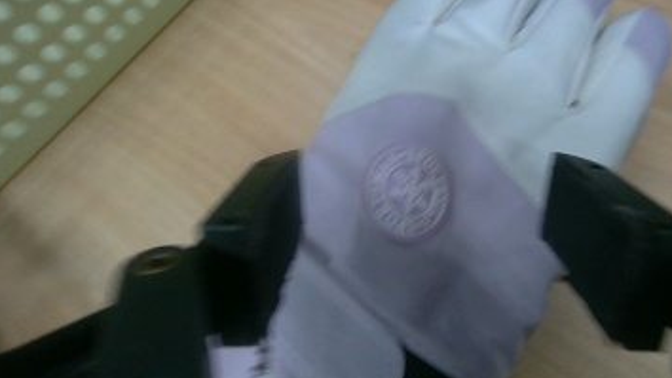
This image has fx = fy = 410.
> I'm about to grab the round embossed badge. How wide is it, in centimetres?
Looks like 2.7 centimeters.
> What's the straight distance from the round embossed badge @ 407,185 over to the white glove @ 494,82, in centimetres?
Straight line: 4.7 centimeters.
